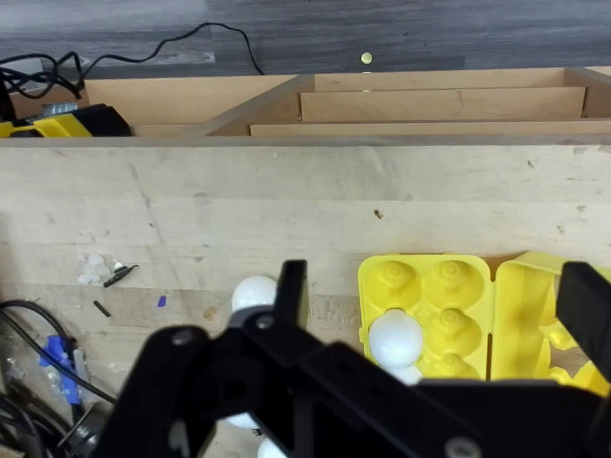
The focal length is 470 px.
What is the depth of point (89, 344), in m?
0.486
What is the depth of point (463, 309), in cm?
37.5
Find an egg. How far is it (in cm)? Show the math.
Location: (396, 334)
Opposite edges: (379, 317), (412, 363)
Size in pixels = sqrt((412 - 379)^2 + (363 - 317)^2) = 57 px
Actual size ≈ 4.4 cm
Depth = focal length * actual size / size in pixels = 470 * 4.4 / 57 = 36.3 cm
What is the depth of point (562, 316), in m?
0.158
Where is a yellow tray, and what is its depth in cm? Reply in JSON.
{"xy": [489, 323], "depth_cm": 37.5}
